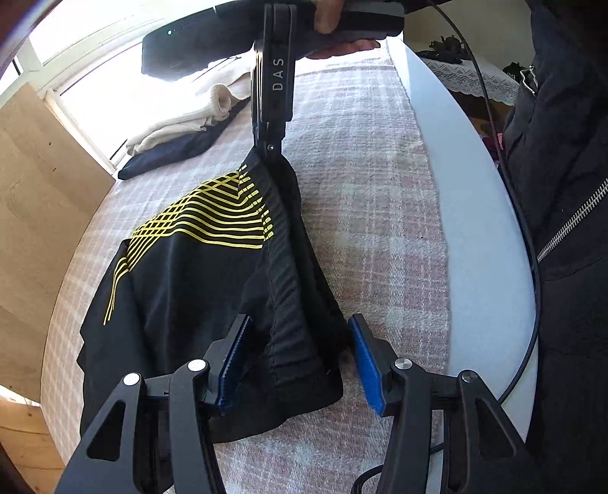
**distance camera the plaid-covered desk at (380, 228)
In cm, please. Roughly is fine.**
About 16 cm.

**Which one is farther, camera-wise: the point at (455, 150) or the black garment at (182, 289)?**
The point at (455, 150).

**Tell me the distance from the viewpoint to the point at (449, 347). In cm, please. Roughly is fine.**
About 11 cm.

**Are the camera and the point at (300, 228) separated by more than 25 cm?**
No.

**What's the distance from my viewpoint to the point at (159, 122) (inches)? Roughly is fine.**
About 12 in.

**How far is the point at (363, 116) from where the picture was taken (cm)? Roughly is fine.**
About 23 cm.

